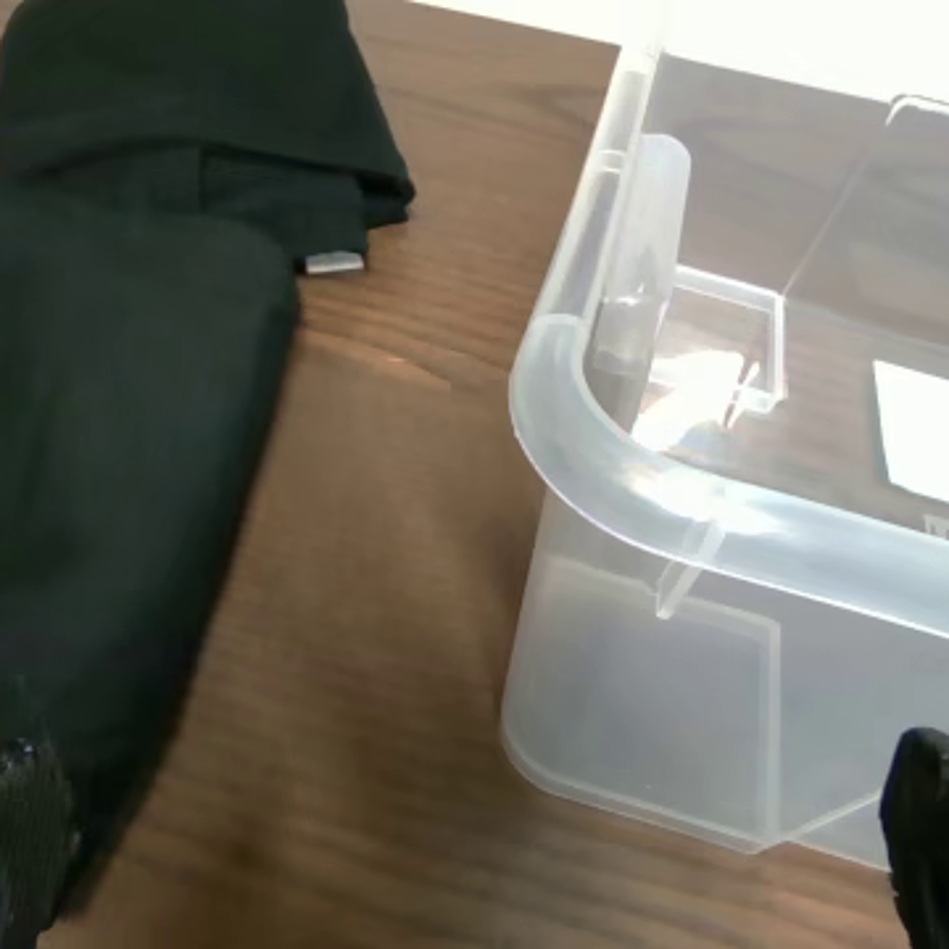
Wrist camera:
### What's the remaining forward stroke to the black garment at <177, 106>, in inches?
11.2

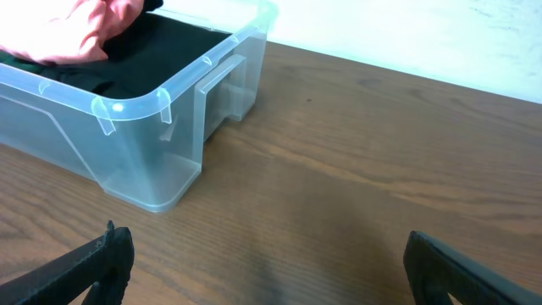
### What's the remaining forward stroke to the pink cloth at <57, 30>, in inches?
7.8

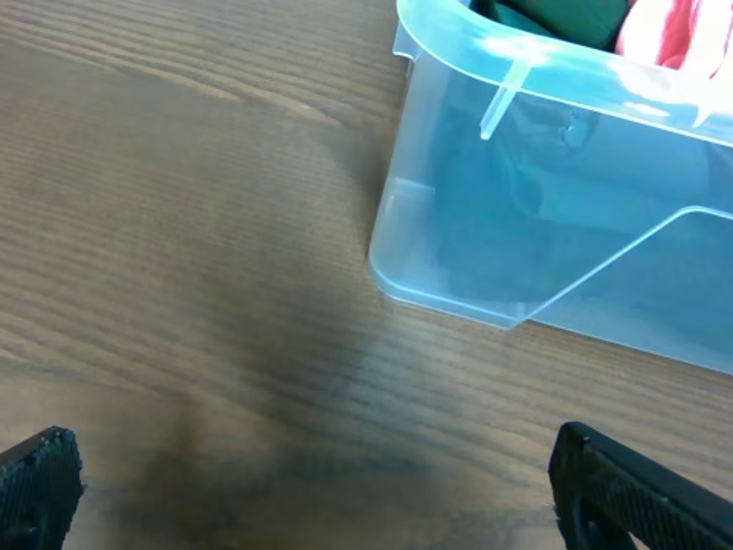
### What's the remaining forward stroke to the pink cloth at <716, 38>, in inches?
4.0

